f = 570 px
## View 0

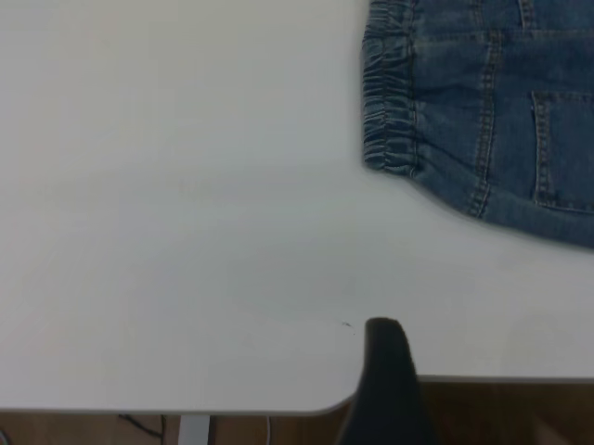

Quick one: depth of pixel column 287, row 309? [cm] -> 29.4
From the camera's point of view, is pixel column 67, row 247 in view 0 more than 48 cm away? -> no
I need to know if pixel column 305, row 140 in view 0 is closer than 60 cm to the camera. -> yes
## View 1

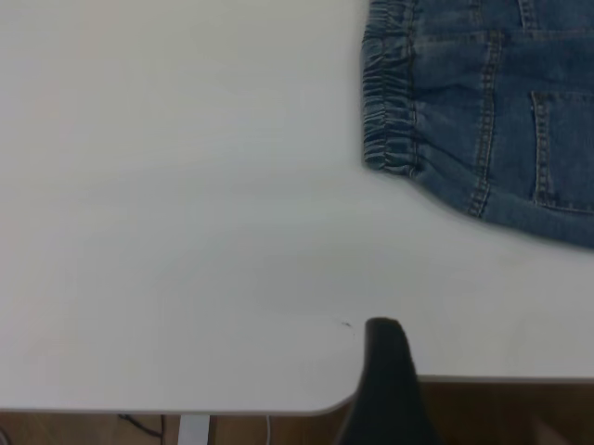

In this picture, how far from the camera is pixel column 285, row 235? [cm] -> 31.4
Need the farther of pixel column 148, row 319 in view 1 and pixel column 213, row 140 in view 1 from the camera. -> pixel column 213, row 140 in view 1
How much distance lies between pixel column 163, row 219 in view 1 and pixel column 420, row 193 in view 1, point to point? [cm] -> 14.6
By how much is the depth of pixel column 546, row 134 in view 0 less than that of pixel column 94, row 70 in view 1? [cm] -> 4.9
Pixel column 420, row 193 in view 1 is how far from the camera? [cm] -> 32.2
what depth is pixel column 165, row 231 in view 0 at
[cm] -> 32.0
